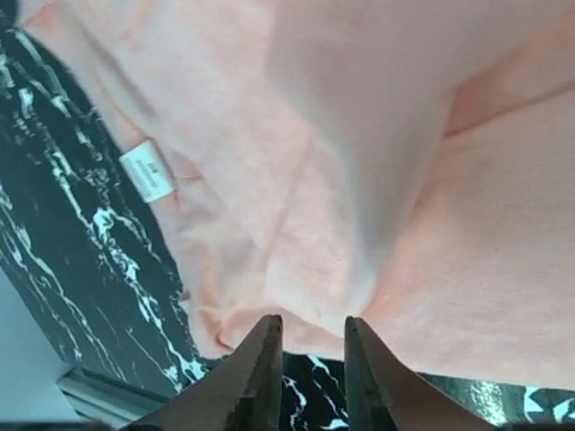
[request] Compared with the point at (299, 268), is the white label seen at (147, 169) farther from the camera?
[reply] yes
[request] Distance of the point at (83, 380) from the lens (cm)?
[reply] approx. 54.5 cm
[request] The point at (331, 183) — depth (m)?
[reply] approx. 0.190 m
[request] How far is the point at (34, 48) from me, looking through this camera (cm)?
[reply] approx. 28.8 cm
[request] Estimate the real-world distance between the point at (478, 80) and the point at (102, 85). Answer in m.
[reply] approx. 0.177 m
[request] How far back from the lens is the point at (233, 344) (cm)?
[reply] approx. 27.4 cm
